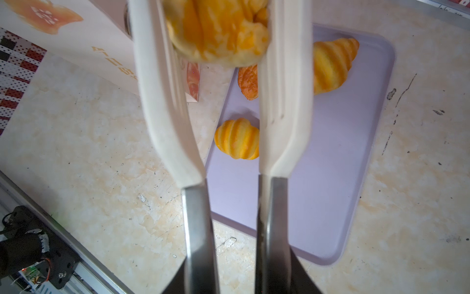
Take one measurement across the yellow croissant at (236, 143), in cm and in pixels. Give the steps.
Actual span ≈ 6.3 cm
Edges: (236, 119), (236, 158)
Span in the image = 158 - 119 = 39 px
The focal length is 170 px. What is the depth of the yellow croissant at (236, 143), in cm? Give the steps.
Distance from the camera = focal length · actual span / span in the image = 170 · 6.3 / 39 = 27.5 cm
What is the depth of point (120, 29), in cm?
15.0
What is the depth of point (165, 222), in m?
0.332
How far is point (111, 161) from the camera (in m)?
0.362
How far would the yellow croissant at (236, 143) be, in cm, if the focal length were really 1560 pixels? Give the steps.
Distance from the camera = focal length · actual span / span in the image = 1560 · 6.3 / 39 = 252.0 cm
